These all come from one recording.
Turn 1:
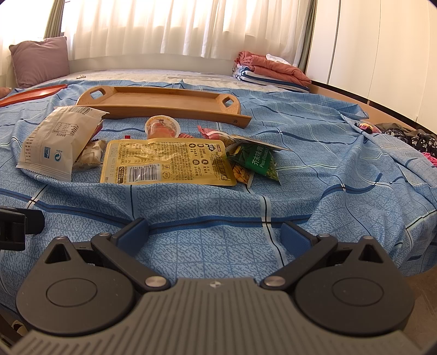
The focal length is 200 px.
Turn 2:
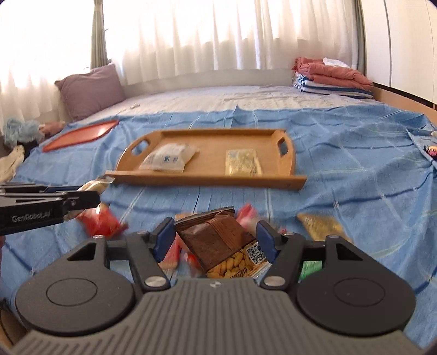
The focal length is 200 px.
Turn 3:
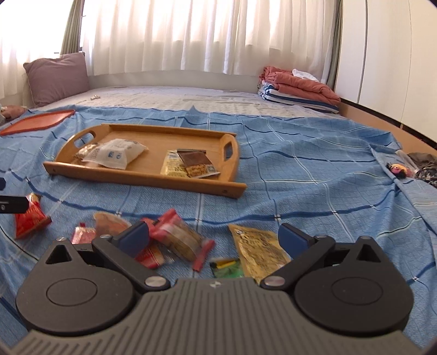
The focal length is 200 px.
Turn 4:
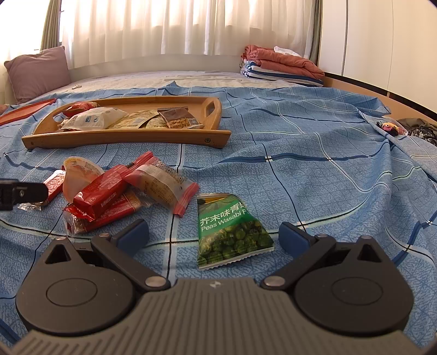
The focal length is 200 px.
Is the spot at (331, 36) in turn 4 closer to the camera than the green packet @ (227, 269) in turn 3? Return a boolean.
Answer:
False
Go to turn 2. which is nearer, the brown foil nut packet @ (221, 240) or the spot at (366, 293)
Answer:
The spot at (366, 293).
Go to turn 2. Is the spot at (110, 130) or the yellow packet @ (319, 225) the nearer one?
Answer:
The yellow packet @ (319, 225).
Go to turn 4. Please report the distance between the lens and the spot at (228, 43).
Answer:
Around 138.8 centimeters.
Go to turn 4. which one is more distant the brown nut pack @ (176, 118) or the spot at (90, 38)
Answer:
The spot at (90, 38).
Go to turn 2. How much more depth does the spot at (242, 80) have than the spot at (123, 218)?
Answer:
Around 126.4 centimeters.
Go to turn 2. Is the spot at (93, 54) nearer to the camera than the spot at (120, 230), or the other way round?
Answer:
The spot at (120, 230).
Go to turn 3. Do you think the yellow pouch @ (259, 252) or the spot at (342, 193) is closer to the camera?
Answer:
The yellow pouch @ (259, 252).
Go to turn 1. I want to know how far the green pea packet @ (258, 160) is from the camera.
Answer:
Around 22.1 centimeters.
